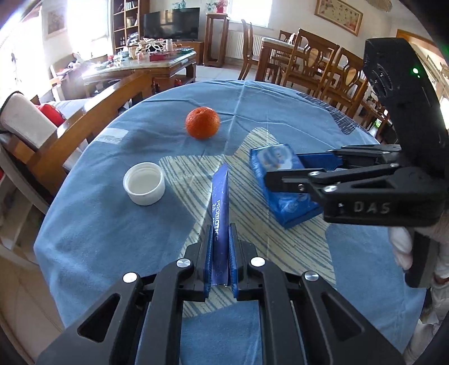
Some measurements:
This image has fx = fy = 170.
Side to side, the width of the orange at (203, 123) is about 0.040 metres.
